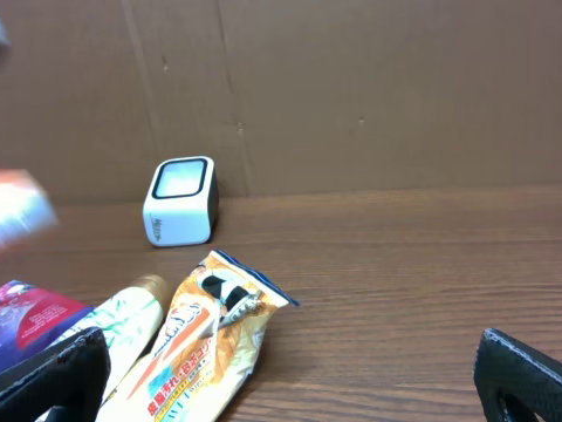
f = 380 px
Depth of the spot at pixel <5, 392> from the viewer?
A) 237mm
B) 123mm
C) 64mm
C
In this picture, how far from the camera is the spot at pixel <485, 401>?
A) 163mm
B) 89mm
B
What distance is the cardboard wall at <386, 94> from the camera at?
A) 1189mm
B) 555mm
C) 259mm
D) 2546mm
B
